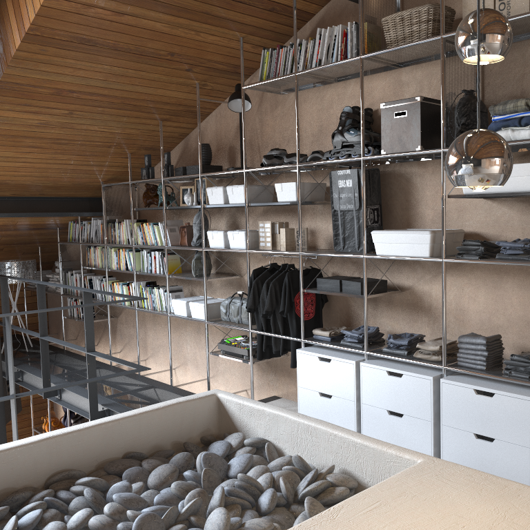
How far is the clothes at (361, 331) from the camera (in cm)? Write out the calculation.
Edges: (344, 331), (379, 332)
True size: about 22.6 cm
Size in pixels = sqrt((379 - 344)^2 + (332 - 331)^2) = 35 px
Focal length: about 610 px
Distance from the camera = focal length * true size / size in pixels = 610 * 22.6 / 35 = 393.9 cm
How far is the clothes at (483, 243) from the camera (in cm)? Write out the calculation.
Edges: (461, 244), (500, 246)
True size: about 20.9 cm
Size in pixels = sqrt((500 - 461)^2 + (246 - 244)^2) = 39 px
Distance from the camera = focal length * true size / size in pixels = 610 * 20.9 / 39 = 326.9 cm
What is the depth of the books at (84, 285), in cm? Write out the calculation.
Edges: (83, 273), (81, 297)
True size: about 25.5 cm
Size in pixels = sqrt((83 - 81)^2 + (297 - 273)^2) = 24 px
Distance from the camera = focal length * true size / size in pixels = 610 * 25.5 / 24 = 648.1 cm
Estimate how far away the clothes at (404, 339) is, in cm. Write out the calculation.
Edges: (387, 338), (423, 338)
True size: about 21.7 cm
Size in pixels = 423 - 387 = 36 px
Distance from the camera = focal length * true size / size in pixels = 610 * 21.7 / 36 = 367.7 cm
